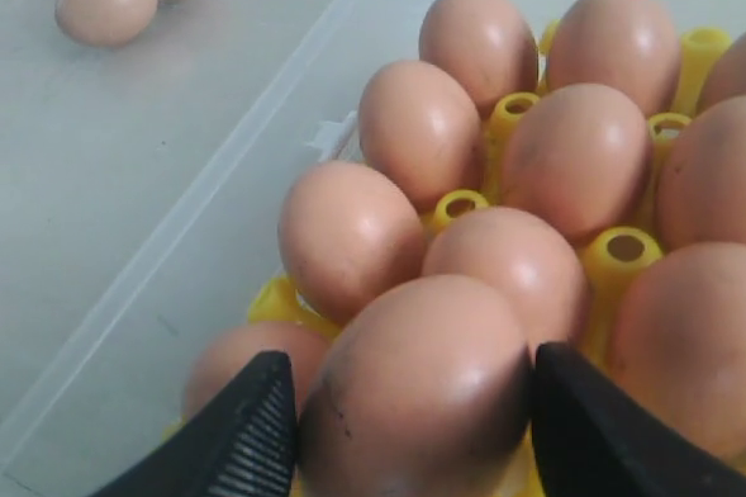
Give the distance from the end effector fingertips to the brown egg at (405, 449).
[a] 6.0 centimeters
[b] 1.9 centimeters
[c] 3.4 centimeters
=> [b]
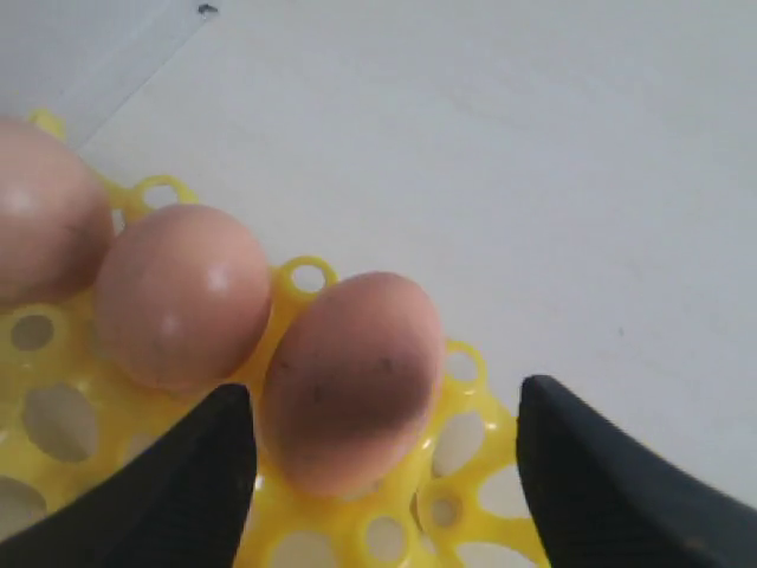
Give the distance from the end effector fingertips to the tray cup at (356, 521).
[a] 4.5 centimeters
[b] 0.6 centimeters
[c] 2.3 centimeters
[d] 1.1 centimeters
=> [a]
